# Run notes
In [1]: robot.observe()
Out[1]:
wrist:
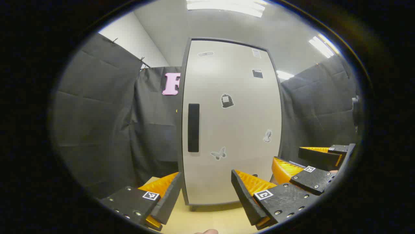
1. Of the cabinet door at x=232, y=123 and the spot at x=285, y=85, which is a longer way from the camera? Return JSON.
{"result": "spot at x=285, y=85"}
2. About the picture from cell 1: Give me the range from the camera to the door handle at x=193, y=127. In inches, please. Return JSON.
{"result_in": 10.7}
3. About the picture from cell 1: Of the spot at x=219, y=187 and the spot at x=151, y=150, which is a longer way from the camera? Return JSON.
{"result": "spot at x=151, y=150"}
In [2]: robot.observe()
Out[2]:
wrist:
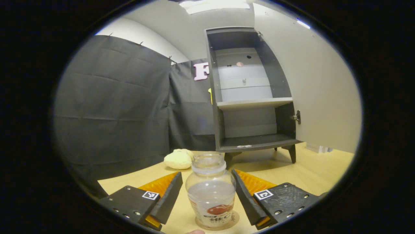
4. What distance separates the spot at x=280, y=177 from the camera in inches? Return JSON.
{"result_in": 10.9}
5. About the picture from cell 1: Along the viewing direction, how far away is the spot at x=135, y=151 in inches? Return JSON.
{"result_in": 31.4}
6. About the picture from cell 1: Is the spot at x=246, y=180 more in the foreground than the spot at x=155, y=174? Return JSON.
{"result": true}
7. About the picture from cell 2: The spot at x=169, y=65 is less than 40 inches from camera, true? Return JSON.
{"result": false}
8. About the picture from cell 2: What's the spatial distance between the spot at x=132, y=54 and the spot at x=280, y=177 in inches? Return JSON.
{"result_in": 64.7}
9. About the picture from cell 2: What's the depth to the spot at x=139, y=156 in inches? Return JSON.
{"result_in": 29.4}
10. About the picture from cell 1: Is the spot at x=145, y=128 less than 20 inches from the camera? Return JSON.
{"result": false}
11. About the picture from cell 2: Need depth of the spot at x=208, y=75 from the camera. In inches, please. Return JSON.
{"result_in": 48.1}
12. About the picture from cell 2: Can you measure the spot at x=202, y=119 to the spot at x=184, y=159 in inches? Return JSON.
{"result_in": 24.5}
